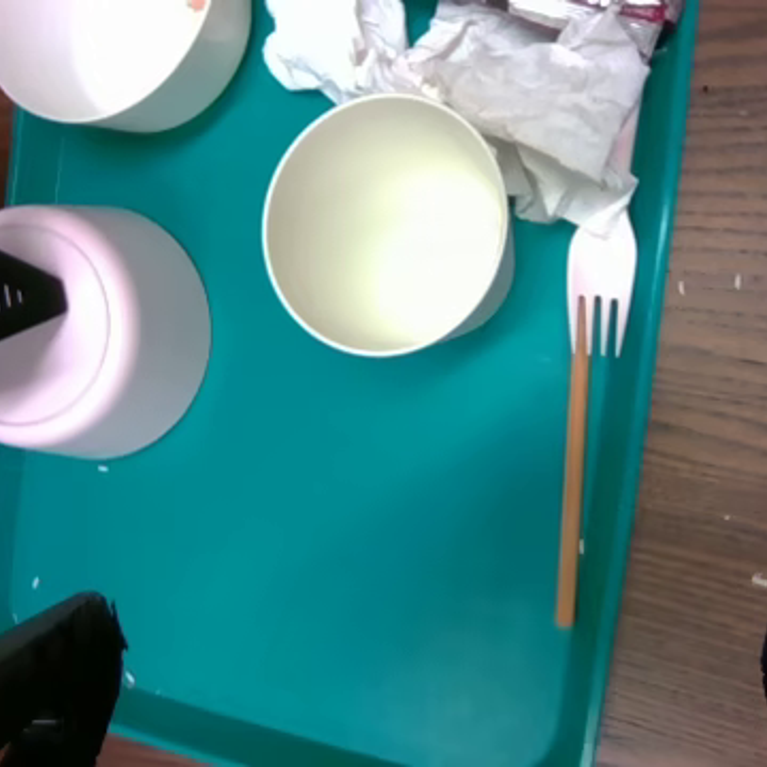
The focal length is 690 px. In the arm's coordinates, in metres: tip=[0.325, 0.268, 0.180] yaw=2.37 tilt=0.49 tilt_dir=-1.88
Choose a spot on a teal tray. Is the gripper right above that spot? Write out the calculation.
Teal tray: pixel (318, 557)
Where the gripper would land: (550, 470)
Offset right in the picture ≈ -0.100 m
Offset up in the picture ≈ -0.041 m
Picture right, in the arm's axes = (cos(yaw), sin(yaw)) = (cos(2.37), sin(2.37)) = (-0.717, 0.697)
Picture up, in the arm's axes = (-sin(yaw), cos(yaw)) = (-0.697, -0.717)
Move = offset right * picture right + offset up * picture up = -0.100 * (-0.717, 0.697) + (-0.041) * (-0.697, -0.717) = (0.100, -0.040) m
Goal = tip + move = (0.325, 0.268) + (0.100, -0.040) = (0.425, 0.228) m
Distance to move = sqrt(0.100^2 + (-0.040)^2) = 0.108 m
Lined up (within 0.02 m)? 0.108 >= 0.02, so no
